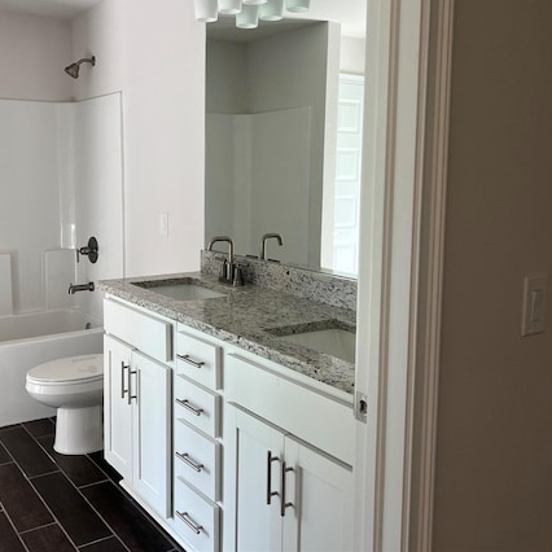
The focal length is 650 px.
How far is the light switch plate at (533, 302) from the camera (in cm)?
133.5
